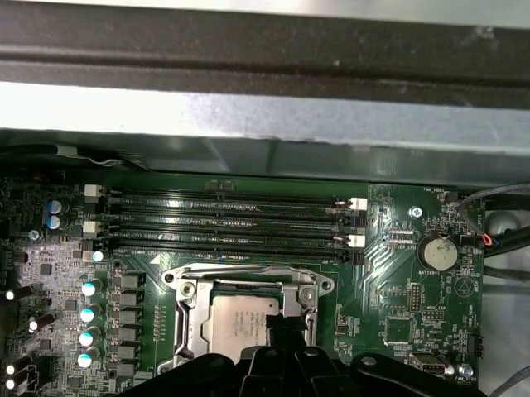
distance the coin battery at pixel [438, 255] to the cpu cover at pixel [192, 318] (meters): 0.149
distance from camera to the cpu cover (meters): 0.190
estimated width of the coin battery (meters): 0.023
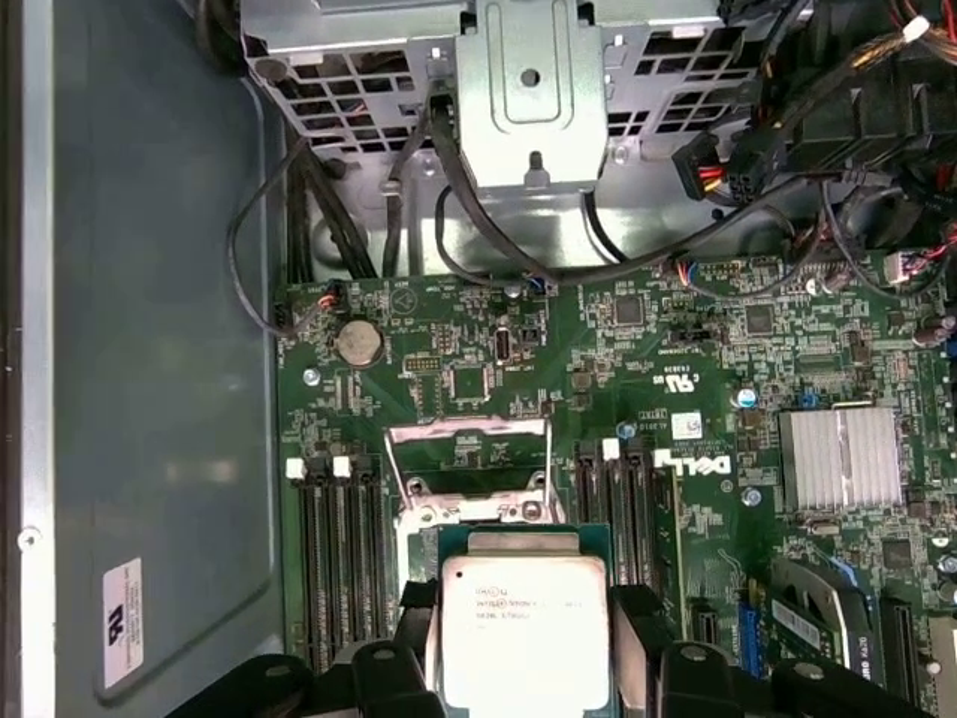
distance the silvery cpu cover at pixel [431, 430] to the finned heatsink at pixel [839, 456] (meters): 0.175
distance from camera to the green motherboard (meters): 0.265
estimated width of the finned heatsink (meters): 0.046
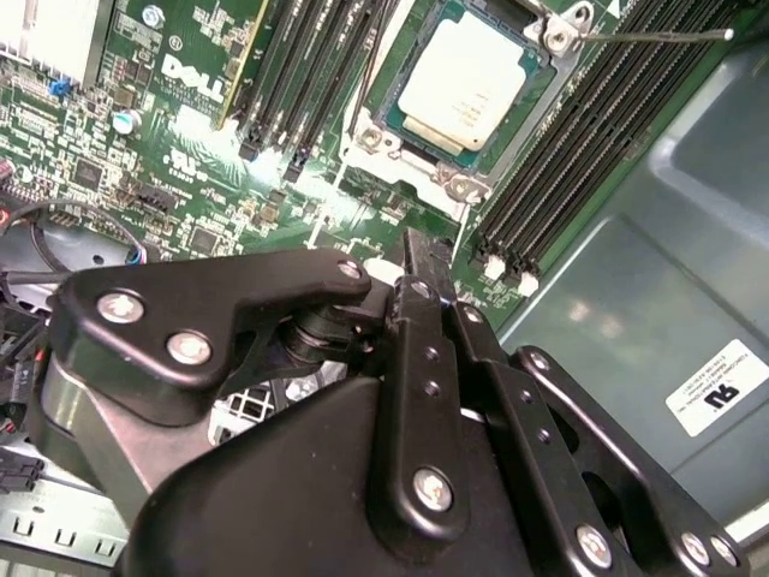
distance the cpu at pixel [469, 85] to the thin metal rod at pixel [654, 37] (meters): 0.068
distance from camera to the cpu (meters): 0.193
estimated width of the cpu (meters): 0.043
